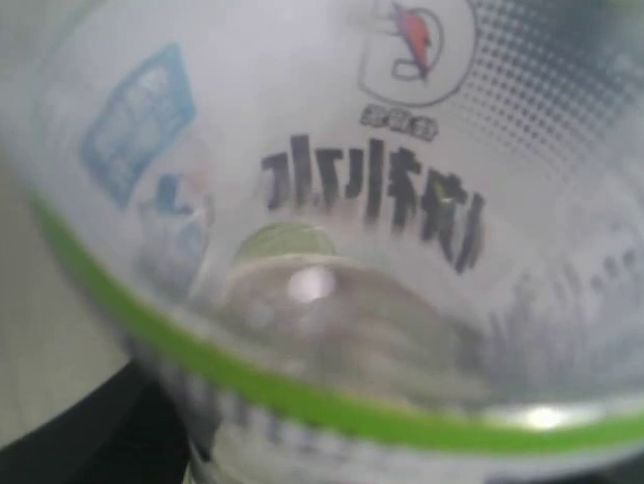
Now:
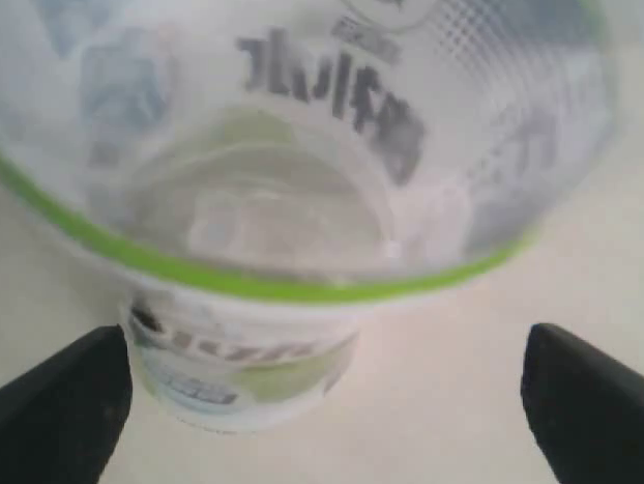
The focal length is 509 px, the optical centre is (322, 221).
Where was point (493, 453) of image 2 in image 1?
out of view
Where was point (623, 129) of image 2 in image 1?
out of view
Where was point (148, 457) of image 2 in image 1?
out of view
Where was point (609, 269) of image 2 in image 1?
out of view
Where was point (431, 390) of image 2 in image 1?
out of view
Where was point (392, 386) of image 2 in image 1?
out of view
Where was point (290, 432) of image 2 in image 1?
out of view
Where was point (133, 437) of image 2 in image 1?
out of view
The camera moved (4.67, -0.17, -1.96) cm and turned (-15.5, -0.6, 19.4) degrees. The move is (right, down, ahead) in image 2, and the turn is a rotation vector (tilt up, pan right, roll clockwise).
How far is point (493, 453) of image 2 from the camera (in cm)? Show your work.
In image 1: out of view, so can't triangulate
Depth by eye: about 18.4 cm
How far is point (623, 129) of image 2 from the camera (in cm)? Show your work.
In image 1: out of view, so can't triangulate
Depth by eye: about 27.6 cm
